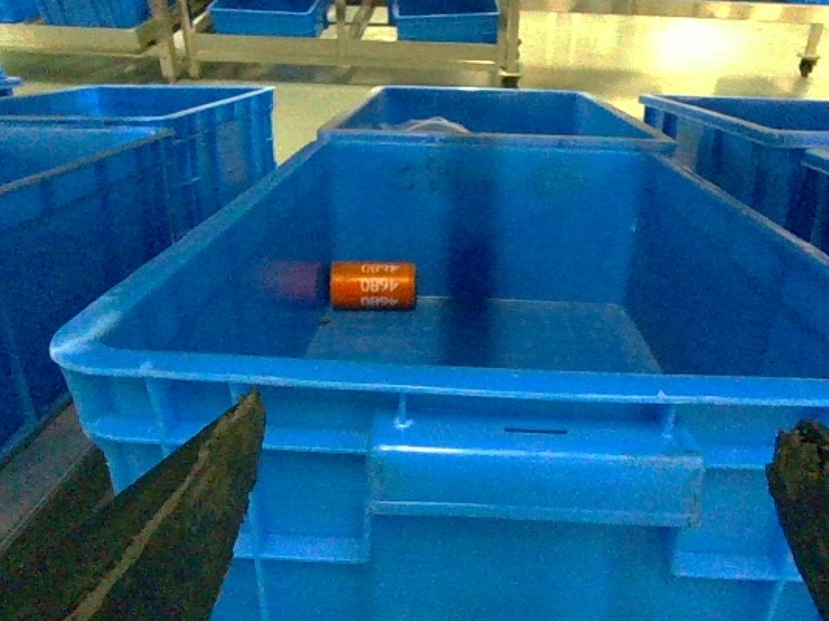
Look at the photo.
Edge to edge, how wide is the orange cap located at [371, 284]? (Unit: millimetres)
43 millimetres
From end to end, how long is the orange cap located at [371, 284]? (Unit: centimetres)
8.0 centimetres
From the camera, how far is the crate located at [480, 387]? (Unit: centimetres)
18.4 centimetres
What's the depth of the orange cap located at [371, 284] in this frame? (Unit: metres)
0.584 metres
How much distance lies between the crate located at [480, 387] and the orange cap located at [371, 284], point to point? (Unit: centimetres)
40.8 centimetres
